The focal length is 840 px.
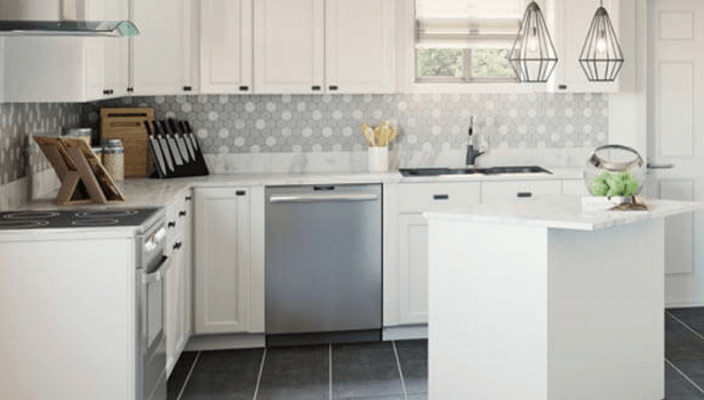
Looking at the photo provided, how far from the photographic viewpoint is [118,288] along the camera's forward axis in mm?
3201

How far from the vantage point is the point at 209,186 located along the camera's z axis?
4875mm

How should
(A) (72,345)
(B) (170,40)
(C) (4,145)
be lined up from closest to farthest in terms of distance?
(A) (72,345) → (C) (4,145) → (B) (170,40)

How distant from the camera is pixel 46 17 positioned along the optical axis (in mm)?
3410

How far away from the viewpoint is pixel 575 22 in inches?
215

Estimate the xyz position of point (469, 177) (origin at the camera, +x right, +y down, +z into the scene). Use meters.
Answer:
(0.72, -0.14, 5.11)

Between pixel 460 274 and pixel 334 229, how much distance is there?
1.42 metres

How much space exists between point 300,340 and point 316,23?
1.95 meters

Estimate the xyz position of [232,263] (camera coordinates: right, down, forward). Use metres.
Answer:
(-0.71, 0.37, 4.94)

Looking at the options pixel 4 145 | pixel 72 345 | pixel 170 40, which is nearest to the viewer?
pixel 72 345

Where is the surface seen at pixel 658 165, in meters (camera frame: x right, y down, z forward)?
(2.13, -0.24, 5.82)

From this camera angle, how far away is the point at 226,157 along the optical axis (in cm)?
549

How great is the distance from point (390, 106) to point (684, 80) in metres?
2.07

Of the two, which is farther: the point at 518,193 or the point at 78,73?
the point at 518,193

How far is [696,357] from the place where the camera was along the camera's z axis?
4.70 meters

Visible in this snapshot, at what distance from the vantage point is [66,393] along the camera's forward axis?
319 cm

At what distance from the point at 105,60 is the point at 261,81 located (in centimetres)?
114

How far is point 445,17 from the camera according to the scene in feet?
18.3

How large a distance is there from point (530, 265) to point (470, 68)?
2552 mm

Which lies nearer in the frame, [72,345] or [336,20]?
[72,345]

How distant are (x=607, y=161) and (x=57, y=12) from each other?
2508 mm

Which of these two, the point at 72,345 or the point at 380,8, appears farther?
the point at 380,8

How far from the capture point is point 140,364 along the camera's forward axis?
3266mm
